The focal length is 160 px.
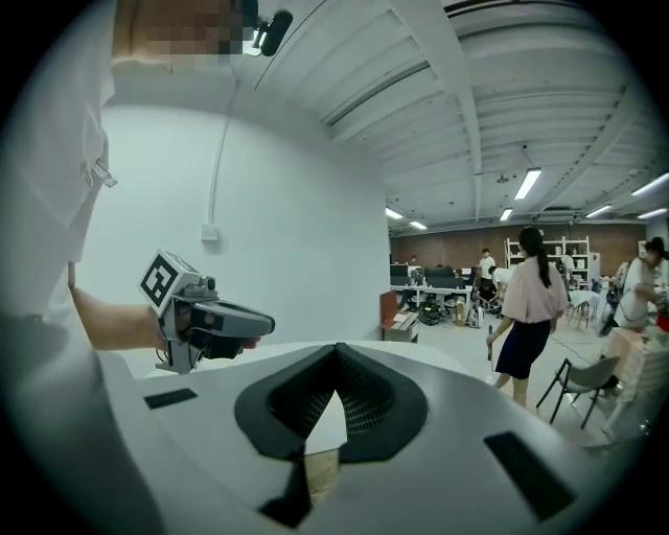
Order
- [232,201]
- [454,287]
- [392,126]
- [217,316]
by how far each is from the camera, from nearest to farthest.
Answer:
[217,316] < [232,201] < [392,126] < [454,287]

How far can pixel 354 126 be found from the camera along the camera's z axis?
1.22 metres

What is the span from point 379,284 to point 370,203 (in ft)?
3.33

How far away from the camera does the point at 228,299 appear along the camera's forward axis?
81.0 cm

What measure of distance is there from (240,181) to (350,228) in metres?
1.05

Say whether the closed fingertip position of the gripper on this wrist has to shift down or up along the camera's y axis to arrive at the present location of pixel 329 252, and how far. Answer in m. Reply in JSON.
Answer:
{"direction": "up", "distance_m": 0.185}

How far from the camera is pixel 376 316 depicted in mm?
1870

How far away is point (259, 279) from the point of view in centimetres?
94.9

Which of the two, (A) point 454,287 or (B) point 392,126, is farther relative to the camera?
(A) point 454,287

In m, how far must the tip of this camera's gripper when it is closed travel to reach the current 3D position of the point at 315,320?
1.21

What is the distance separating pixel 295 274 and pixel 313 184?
77.2 cm

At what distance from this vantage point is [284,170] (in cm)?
106.1

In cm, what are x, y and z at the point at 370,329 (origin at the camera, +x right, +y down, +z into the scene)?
(39.9, 73.9, 178.0)

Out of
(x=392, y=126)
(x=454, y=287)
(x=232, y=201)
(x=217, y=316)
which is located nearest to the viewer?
(x=217, y=316)

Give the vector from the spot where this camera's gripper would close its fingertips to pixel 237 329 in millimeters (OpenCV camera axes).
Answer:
(-108, 19, 52)

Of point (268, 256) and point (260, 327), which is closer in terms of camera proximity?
point (260, 327)

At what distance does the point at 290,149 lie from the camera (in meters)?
1.08

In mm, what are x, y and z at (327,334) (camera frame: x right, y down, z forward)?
(-81, 596, 1328)

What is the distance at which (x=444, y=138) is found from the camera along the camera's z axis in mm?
1470

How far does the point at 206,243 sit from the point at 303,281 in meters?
0.70

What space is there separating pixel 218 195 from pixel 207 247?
0.31 metres

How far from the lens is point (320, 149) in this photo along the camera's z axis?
4.252ft

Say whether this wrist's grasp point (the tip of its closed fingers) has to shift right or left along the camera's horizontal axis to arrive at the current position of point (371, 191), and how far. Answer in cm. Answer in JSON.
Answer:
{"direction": "right", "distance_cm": 44.5}

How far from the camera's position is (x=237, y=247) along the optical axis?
85.7 centimetres

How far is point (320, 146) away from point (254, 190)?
0.85 meters

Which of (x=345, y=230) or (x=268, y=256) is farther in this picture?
(x=345, y=230)

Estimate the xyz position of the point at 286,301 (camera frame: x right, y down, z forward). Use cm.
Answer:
(-35.4, 24.1, 107.6)
